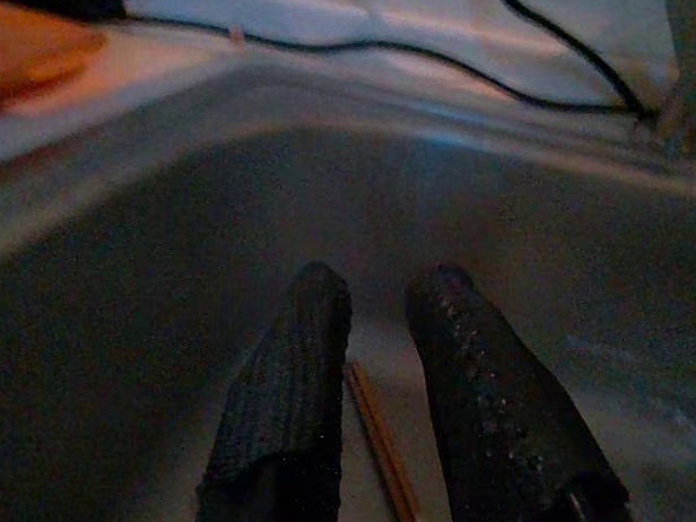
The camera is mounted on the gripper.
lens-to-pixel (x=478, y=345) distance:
7.0 cm.
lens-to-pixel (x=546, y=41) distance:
27.9 cm.
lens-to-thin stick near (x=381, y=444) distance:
28.7 cm.
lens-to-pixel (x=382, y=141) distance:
24.5 cm.
